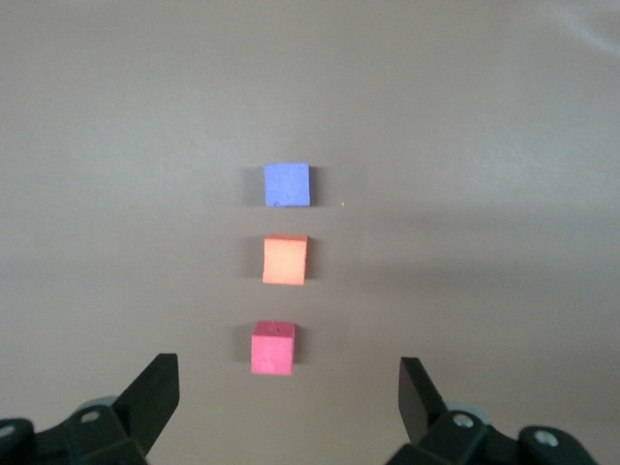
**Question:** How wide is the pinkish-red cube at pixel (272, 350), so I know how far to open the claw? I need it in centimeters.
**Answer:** 6.3 centimeters.

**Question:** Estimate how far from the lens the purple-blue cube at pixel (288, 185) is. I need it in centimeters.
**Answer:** 52.1 centimeters.

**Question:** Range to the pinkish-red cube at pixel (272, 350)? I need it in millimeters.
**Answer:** 552 millimeters.

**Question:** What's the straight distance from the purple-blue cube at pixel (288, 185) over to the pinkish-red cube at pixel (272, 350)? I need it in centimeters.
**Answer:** 24.1 centimeters.

